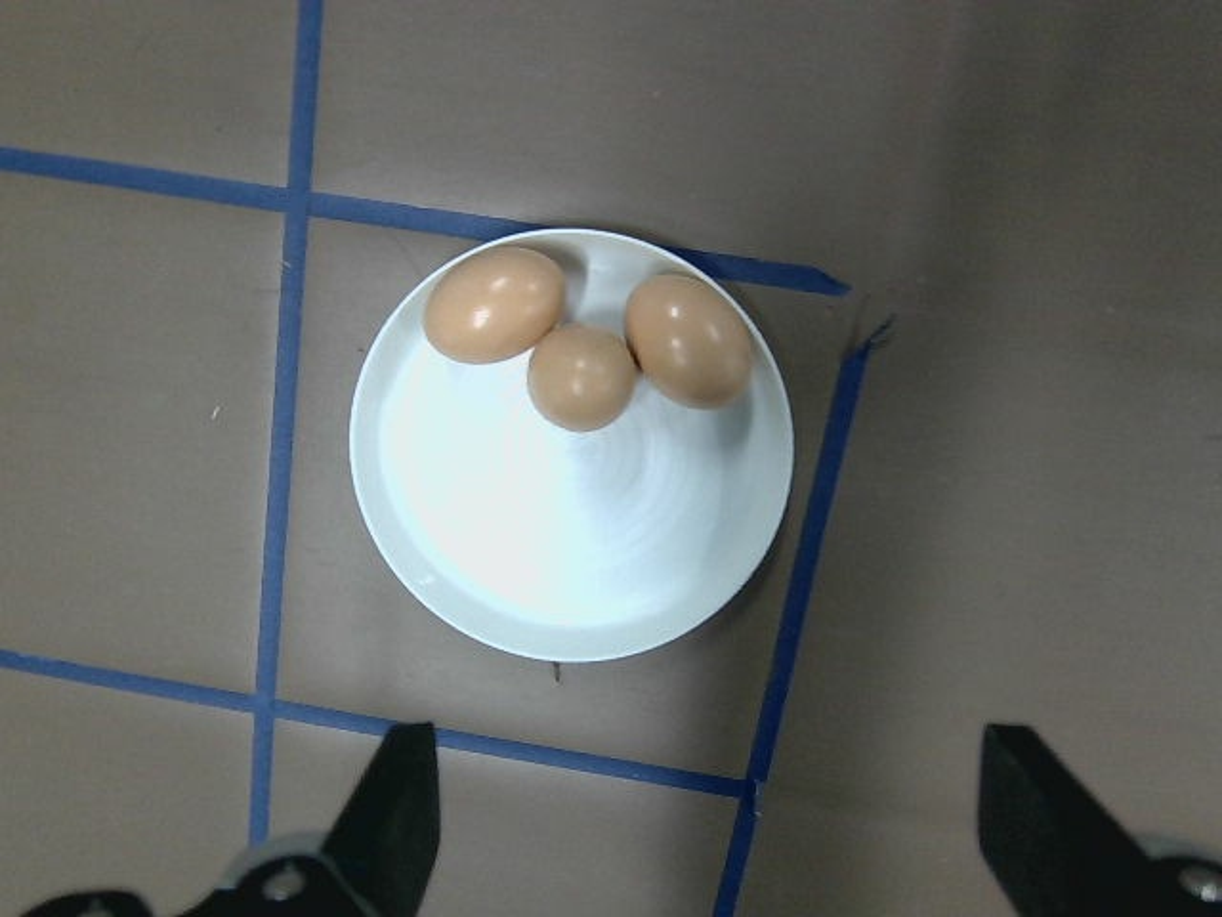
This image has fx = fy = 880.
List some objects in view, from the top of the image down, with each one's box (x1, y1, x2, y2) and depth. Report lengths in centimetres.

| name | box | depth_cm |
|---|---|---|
| white plate | [349, 229, 792, 661] | 38.5 |
| brown egg | [424, 246, 565, 363] | 33.0 |
| brown egg | [624, 275, 752, 409] | 32.6 |
| brown egg | [527, 325, 638, 432] | 32.4 |

